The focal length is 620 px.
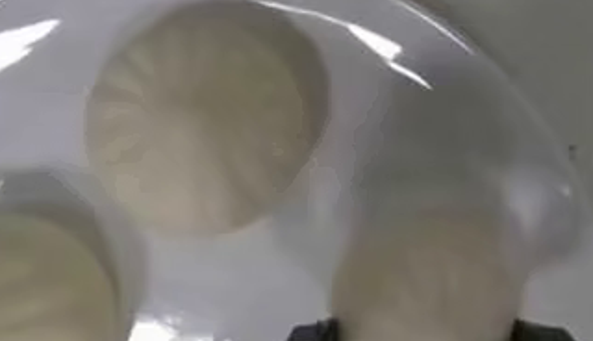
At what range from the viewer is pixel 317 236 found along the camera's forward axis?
253 millimetres

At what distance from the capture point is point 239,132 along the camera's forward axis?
0.21 meters

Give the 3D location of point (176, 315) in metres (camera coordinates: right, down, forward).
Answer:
(-0.046, 0.058, 0.253)

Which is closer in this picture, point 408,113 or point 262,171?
point 262,171

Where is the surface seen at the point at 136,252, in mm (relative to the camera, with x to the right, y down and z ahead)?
(-61, 33, 253)

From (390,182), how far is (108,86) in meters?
0.11

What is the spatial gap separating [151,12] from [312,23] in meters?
0.06

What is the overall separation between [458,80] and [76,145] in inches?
5.94

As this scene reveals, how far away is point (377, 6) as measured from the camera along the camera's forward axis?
0.24 meters

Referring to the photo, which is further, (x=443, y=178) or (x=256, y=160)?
(x=443, y=178)

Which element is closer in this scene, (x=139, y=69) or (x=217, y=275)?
(x=139, y=69)

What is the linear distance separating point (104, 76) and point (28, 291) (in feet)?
0.25

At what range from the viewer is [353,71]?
0.25 m

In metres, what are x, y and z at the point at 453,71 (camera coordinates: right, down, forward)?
(0.063, -0.040, 0.242)

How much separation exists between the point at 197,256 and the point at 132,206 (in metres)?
0.04

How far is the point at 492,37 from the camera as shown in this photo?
258 millimetres

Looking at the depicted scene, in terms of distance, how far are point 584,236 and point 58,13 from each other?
22.1 cm

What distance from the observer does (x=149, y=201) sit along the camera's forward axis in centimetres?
22.3

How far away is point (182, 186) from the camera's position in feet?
0.72

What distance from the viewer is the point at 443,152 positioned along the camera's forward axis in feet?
0.81

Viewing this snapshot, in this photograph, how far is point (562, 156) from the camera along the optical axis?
9.35 inches
